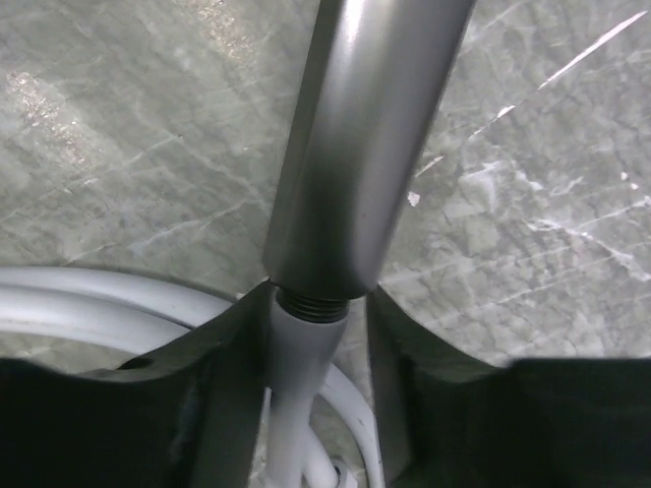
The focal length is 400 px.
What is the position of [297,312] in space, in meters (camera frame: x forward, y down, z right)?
(0.109, 0.019, -0.010)

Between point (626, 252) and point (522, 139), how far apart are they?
0.338 feet

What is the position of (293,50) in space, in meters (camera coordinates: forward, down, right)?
(0.145, -0.070, -0.014)

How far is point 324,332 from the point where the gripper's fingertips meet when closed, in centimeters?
3.9

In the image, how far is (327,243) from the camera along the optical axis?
0.317 ft

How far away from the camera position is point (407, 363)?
0.076 meters

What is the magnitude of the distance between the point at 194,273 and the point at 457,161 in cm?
12.2

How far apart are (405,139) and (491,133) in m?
0.108

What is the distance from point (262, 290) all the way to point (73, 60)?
9.6cm

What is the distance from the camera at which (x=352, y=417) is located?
202 mm

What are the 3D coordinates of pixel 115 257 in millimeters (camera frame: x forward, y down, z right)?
(148, 6, -81)

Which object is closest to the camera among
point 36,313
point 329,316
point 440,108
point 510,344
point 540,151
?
point 329,316

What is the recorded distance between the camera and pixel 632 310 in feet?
0.788

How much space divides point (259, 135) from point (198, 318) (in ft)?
0.250

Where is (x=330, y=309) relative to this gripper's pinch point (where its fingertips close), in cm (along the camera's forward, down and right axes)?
(-4.1, 0.0, 0.5)

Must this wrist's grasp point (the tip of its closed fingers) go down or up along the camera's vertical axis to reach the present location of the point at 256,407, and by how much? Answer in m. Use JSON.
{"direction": "down", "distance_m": 0.029}

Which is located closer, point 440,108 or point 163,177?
point 163,177

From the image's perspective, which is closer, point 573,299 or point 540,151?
point 540,151

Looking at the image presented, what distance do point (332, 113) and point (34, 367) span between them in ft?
0.227

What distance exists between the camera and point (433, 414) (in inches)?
1.96

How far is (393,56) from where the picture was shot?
0.268 ft

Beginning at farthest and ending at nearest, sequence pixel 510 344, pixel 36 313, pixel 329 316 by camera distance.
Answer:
pixel 510 344
pixel 36 313
pixel 329 316

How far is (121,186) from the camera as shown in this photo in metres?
0.142

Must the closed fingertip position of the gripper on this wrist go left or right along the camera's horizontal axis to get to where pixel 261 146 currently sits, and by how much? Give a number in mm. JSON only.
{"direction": "left", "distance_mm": 22}

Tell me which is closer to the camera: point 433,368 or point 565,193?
point 433,368

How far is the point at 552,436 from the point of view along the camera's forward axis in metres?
0.030

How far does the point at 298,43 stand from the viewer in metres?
0.145
